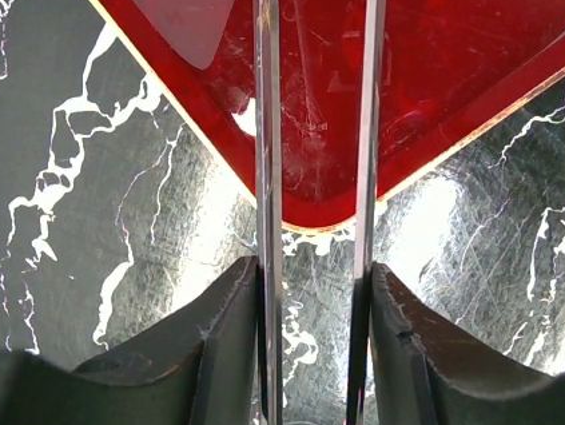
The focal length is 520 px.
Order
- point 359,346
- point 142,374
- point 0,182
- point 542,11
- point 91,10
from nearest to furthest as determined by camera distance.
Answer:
point 142,374, point 359,346, point 542,11, point 91,10, point 0,182

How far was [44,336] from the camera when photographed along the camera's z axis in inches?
10.65

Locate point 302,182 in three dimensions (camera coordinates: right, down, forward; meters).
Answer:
(0.009, -0.013, 0.227)

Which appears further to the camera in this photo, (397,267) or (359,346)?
(397,267)

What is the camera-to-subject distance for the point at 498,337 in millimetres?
237

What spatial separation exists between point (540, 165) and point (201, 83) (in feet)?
0.484

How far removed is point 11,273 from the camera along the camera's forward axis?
0.863 feet

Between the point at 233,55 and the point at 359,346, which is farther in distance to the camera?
the point at 233,55

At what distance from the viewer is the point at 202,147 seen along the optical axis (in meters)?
0.232

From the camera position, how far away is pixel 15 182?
0.249 metres

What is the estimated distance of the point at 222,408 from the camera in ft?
0.300

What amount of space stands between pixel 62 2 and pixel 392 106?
145mm

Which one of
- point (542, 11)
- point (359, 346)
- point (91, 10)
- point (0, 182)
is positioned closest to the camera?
point (359, 346)

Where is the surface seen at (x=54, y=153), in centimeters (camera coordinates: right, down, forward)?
(-10.3, -2.7, 24.2)

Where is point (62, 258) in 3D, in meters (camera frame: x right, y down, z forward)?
(-0.105, 0.022, 0.257)

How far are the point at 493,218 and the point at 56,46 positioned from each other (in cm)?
20.3

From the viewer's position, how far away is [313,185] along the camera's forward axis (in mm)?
227

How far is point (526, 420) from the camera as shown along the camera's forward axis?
0.043 m

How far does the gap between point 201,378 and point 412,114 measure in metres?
0.164

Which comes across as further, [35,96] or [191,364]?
[35,96]

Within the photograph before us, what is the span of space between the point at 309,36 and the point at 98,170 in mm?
112

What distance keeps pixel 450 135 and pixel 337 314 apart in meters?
0.098

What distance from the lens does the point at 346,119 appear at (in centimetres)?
21.8
